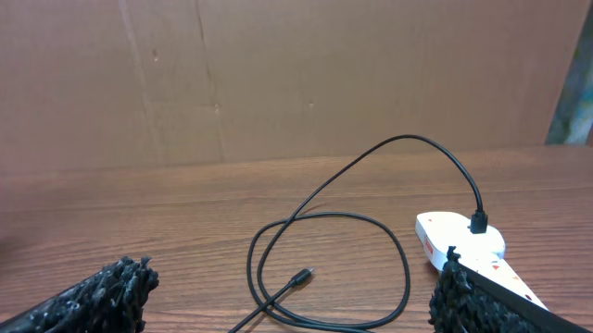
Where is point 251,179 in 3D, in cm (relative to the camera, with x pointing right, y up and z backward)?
(-7.9, -2.7, -56.4)

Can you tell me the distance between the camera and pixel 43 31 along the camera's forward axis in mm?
561

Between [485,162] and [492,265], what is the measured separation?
0.34 m

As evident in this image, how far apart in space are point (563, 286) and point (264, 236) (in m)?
0.33

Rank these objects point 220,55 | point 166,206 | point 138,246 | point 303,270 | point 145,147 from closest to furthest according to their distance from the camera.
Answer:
point 303,270, point 138,246, point 166,206, point 220,55, point 145,147

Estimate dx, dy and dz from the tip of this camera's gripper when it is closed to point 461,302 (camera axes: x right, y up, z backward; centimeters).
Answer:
(4.7, -0.3, 1.3)

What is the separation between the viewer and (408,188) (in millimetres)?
488

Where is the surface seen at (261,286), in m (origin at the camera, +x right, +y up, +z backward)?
(-0.035, -0.132, -0.326)

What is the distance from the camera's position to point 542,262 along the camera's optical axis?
32.5cm

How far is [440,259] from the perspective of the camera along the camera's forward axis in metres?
0.29

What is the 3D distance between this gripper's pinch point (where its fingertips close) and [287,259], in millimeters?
280

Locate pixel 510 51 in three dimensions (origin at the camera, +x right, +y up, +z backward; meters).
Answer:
(0.387, 0.204, -0.532)

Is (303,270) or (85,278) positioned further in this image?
(85,278)

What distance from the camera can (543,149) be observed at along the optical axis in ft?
1.90

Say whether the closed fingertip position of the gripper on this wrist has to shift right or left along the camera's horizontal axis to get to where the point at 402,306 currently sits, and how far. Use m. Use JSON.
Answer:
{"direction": "right", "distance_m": 0.105}

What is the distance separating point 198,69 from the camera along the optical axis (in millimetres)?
575

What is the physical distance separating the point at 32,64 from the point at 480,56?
0.85m

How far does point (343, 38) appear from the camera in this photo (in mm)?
538

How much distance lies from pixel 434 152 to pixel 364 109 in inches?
6.56

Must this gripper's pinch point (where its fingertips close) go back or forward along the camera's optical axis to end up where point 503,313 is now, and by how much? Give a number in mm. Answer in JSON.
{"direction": "back", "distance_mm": 28}

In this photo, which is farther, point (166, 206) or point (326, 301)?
point (166, 206)

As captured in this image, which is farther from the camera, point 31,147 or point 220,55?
point 31,147

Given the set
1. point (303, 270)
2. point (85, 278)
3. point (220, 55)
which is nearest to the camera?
point (303, 270)

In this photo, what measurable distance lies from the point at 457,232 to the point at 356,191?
205 millimetres

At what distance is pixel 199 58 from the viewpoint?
56.6 cm

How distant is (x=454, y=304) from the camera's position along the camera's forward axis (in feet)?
0.28

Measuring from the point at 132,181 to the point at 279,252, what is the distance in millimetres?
386
